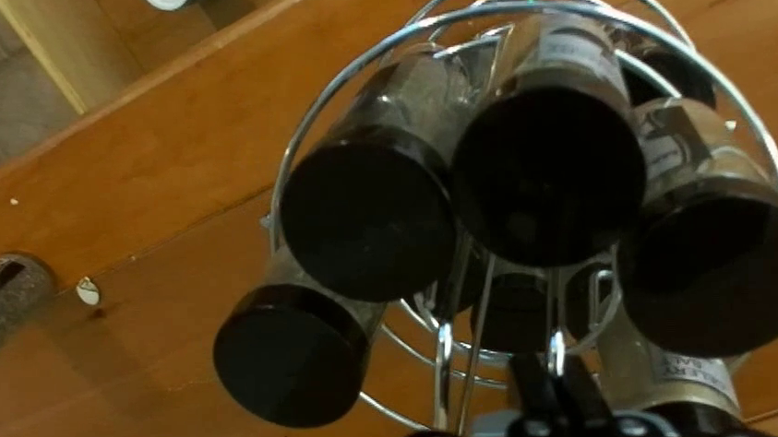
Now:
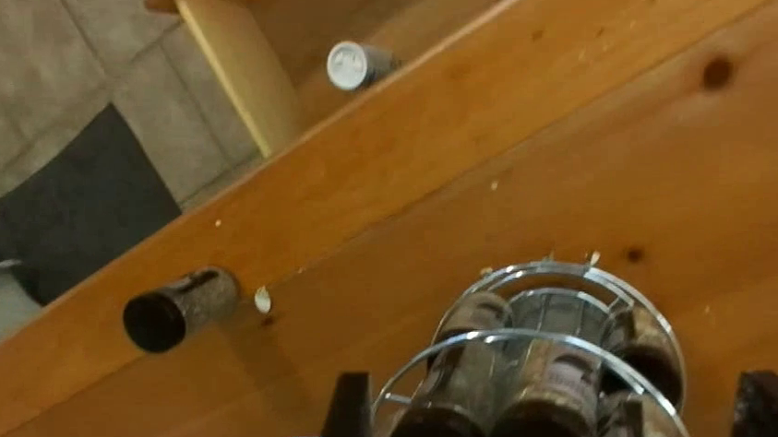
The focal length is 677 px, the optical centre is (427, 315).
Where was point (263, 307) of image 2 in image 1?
[89, 300]
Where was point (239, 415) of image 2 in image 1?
[73, 416]
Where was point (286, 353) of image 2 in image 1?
[125, 349]
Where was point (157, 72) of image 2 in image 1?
out of view
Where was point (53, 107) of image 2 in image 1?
out of view
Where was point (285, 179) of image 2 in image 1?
[102, 149]
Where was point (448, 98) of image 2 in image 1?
[310, 59]
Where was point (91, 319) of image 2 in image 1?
out of view
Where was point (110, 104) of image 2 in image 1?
out of view
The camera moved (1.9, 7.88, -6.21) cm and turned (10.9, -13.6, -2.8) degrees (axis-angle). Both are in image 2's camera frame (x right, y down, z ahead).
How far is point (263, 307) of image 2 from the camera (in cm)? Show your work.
Same point in image 1: (89, 300)
Lens distortion: small
With the camera's turn undone = (89, 300) rotated by (-10.9, 13.6, 2.8) degrees = (267, 415)
Disparity in y = 415 - 307 = 108 px
Pixels from centre = 415 - 315 = 100 px
Depth = (focal length * move down - pixels from centre * move ahead) / disparity = (677 * 7.88 - 100 * (-6.21)) / 108 = (5334.76 - (-621)) / 108 = 5955.76 / 108 = 55.1 cm
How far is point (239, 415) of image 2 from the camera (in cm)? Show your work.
Same point in image 1: (73, 416)
Lens distortion: small
With the camera's turn undone = (73, 416) rotated by (-10.9, 13.6, 2.8) degrees = (241, 525)
Disparity in y = 525 - 415 = 110 px
Pixels from centre = 525 - 315 = 210 px
Depth = (focal length * move down - pixels from centre * move ahead) / disparity = (677 * 7.88 - 210 * (-6.21)) / 110 = (5334.76 - (-1304.1)) / 110 = 6638.86 / 110 = 60.4 cm
